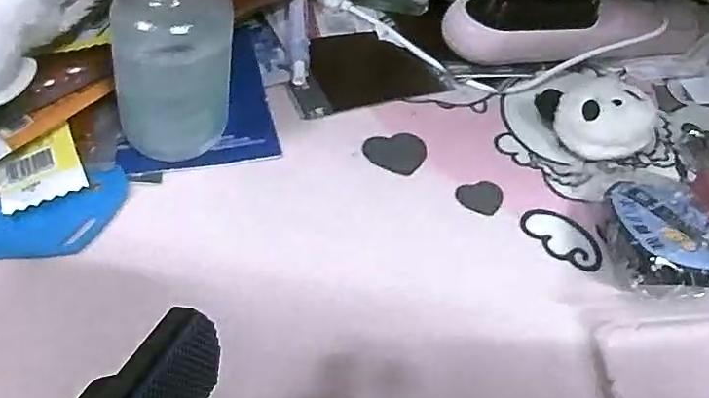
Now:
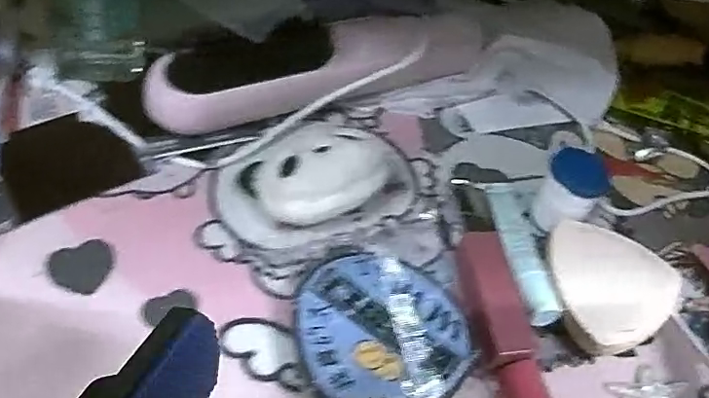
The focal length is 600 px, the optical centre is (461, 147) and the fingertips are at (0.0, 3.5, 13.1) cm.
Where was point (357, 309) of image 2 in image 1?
[655, 208]
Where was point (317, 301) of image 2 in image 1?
[625, 198]
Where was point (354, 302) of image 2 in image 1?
[651, 204]
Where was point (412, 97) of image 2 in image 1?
[646, 66]
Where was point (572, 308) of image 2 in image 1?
out of view
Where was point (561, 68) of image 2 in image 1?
out of view
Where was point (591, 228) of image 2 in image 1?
out of view
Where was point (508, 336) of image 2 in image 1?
out of view
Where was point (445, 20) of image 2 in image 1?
[673, 8]
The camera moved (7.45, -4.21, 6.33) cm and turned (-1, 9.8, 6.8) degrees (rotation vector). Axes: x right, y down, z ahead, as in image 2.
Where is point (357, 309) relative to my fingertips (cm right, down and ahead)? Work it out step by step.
Same point in image 1: (655, 208)
Lens distortion: small
Corrected for the turn = (655, 208) rotated by (1, -9.8, -6.8) degrees = (552, 179)
Shift in x = 552 - 357 = 195 px
Pixels from centre = 552 - 461 = 91 px
Depth = (focal length * move right - pixels from centre * move ahead) / shift = (600 * 7.45 - 91 * 6.33) / 195 = (4470 - 576.03) / 195 = 3893.97 / 195 = 20.0 cm
Right of the camera ≈ -3.6 cm
Down from the camera ≈ 5.6 cm
From the fingertips = (right, down, depth) - fingertips = (-3.6, 5.6, 20.0) - (0.0, 3.5, 13.1) = (-3.6, 2.1, 6.9) cm
Between the fingers? no
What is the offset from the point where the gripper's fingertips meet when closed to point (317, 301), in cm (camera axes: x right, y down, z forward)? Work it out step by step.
Same point in image 1: (625, 198)
Lens distortion: small
Corrected for the turn = (625, 198) rotated by (1, -9.8, -6.8) degrees = (523, 173)
Shift in x = 523 - 317 = 206 px
Pixels from centre = 523 - 461 = 62 px
Depth = (focal length * move right - pixels from centre * move ahead) / shift = (600 * 7.45 - 62 * 6.33) / 206 = (4470 - 392.46) / 206 = 4077.54 / 206 = 19.8 cm
Right of the camera ≈ -5.0 cm
Down from the camera ≈ 5.3 cm
From the fingertips = (right, down, depth) - fingertips = (-5.0, 5.3, 19.8) - (0.0, 3.5, 13.1) = (-5.0, 1.8, 6.7) cm
Between the fingers? no
